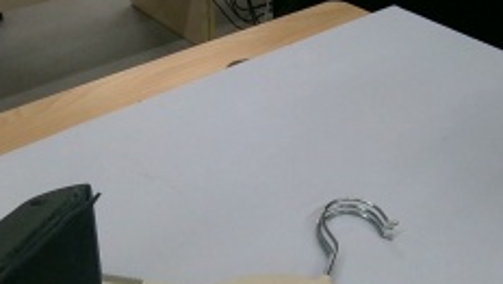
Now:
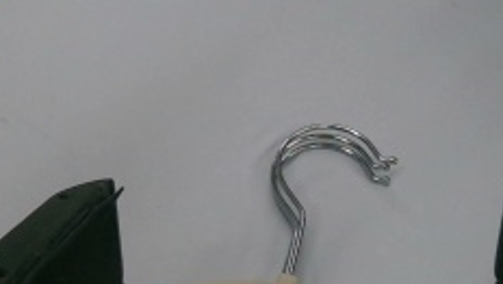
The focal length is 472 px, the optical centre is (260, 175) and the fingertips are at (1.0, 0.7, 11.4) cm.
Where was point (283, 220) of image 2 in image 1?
[323, 251]
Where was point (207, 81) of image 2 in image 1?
[277, 167]
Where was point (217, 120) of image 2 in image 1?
[283, 190]
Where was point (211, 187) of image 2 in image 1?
[277, 227]
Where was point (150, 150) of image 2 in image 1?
[239, 203]
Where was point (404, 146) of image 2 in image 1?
[408, 218]
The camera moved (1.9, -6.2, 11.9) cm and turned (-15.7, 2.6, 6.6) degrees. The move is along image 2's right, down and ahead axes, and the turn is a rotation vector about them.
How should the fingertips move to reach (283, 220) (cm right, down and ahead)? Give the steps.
Match in image 1: (323, 251)
Lens distortion: small
With the camera's turn undone = (323, 251) rotated by (15.7, -2.6, -6.6) degrees = (302, 115)
Parallax in y = 115 − 220 = -105 px
Pixels from centre = 115 − 175 = -60 px
Depth = (focal length × move down − pixels from centre × move ahead) / parallax = (472 × (-6.2) − (-60) × 11.9) / (-105) = (-2926.4 − (-714)) / (-105) = -2212.4 / (-105) = 21.1 cm
Right of the camera = (x − centre x) × depth / focal length = (283 − 260) × 21.1 / 472 = 1.0 cm
Down from the camera = (y − centre y) × depth / focal length = (220 − 175) × 21.1 / 472 = 2.0 cm
Offset = (right, down, depth) − fingertips = (1.0, 2.0, 21.1) − (1.0, 0.7, 11.4) = (0.0, 1.3, 9.7) cm
Between the fingers? no
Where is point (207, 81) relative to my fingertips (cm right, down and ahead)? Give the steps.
Match in image 1: (277, 167)
Lens distortion: small
With the camera's turn undone = (277, 167) rotated by (15.7, -2.6, -6.6) degrees = (247, 33)
Parallax in y = 33 − 81 = -48 px
Pixels from centre = 33 − 175 = -142 px
Depth = (focal length × move down − pixels from centre × move ahead) / parallax = (472 × (-6.2) − (-142) × 11.9) / (-48) = (-2926.4 − (-1689.8)) / (-48) = -1236.6 / (-48) = 25.8 cm
Right of the camera = (x − centre x) × depth / focal length = (207 − 260) × 25.8 / 472 = -2.9 cm
Down from the camera = (y − centre y) × depth / focal length = (81 − 175) × 25.8 / 472 = -5.1 cm
Offset = (right, down, depth) − fingertips = (-2.9, -5.1, 25.8) − (1.0, 0.7, 11.4) = (-3.9, -5.8, 14.4) cm
Between the fingers? no
